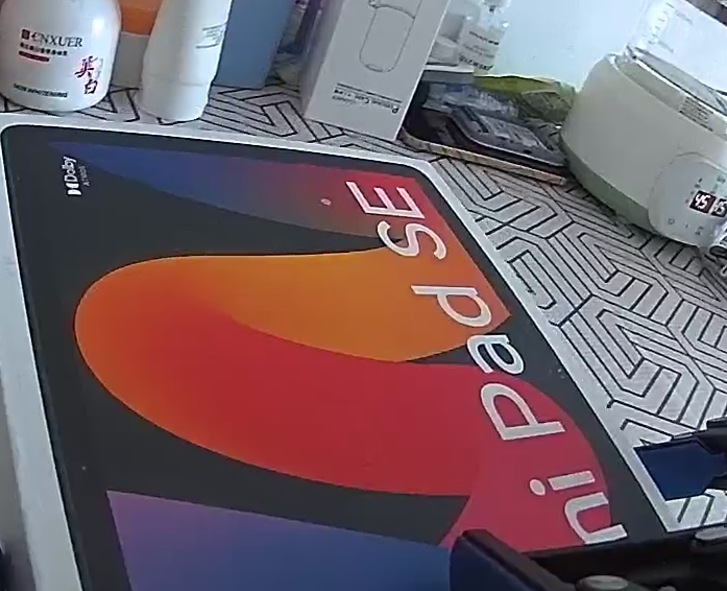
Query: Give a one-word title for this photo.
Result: Packaging
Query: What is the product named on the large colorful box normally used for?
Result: It is a tablet, normally used for things like browsing, watching videos and running apps.
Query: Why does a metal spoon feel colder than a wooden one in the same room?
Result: Metal conducts heat away from your hand faster than wood does.
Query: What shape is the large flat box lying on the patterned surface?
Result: It is rectangular.
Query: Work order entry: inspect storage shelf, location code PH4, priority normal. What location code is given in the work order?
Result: The location code is PH4.
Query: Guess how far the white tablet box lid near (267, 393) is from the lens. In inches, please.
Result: 6.7
